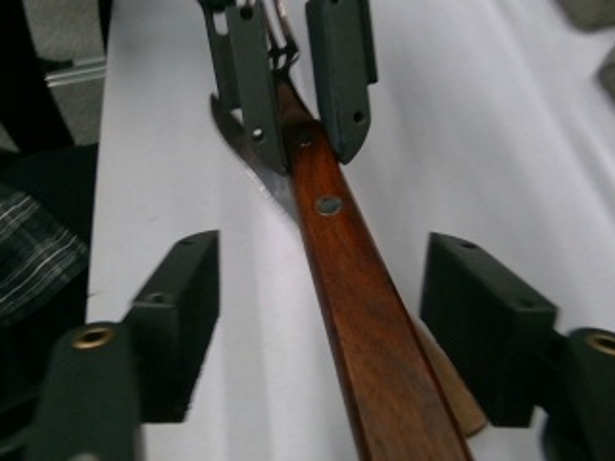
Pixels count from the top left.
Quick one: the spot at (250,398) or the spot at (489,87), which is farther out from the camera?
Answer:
Looks like the spot at (489,87).
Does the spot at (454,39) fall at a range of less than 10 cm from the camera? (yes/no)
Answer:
no
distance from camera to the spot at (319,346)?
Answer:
Approximately 17.2 cm.
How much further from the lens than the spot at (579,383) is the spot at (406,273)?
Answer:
The spot at (406,273) sits 13.2 cm further back.
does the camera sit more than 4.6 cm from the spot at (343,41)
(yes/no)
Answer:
yes
